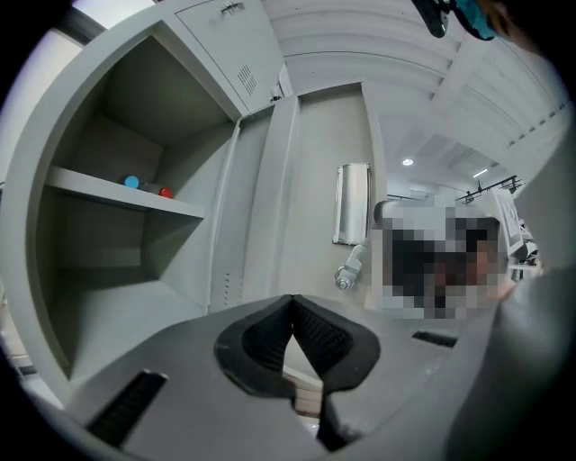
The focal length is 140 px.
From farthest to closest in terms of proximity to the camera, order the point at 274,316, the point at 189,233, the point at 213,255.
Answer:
the point at 189,233
the point at 213,255
the point at 274,316

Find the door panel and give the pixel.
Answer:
[316, 162]

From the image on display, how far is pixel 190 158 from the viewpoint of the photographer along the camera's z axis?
0.967 feet

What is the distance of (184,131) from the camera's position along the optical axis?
0.287 meters

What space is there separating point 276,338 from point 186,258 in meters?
0.283

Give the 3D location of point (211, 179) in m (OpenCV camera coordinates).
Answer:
(-0.169, -0.109, 0.262)

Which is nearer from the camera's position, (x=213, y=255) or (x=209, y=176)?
(x=213, y=255)

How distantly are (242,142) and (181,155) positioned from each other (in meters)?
0.234

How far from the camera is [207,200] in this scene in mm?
258

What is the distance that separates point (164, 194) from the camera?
0.252 metres

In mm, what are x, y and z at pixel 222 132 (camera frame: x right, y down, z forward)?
(-159, -234, 269)

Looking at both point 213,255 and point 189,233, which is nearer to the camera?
point 213,255

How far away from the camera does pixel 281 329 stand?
8.8 centimetres

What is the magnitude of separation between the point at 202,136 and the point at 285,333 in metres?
0.460

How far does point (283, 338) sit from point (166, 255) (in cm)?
36.7

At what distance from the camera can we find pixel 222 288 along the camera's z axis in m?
0.238

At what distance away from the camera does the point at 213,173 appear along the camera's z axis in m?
0.262

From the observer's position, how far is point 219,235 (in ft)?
0.796
